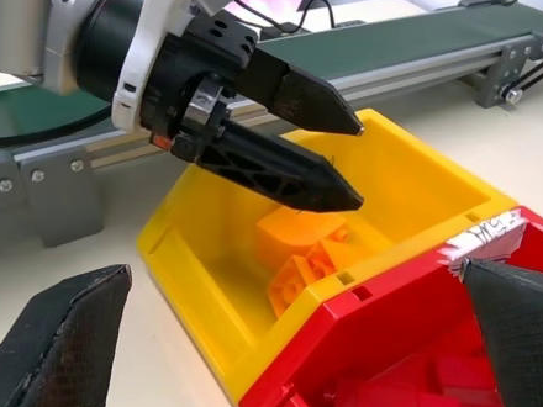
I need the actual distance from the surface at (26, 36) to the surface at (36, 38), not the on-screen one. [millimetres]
4 mm
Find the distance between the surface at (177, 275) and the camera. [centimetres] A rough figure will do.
26 cm
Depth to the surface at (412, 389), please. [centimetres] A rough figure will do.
25 cm
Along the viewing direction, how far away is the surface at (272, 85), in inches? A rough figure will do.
10 in
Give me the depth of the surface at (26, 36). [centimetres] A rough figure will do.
21 cm
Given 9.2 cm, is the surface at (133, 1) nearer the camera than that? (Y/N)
N
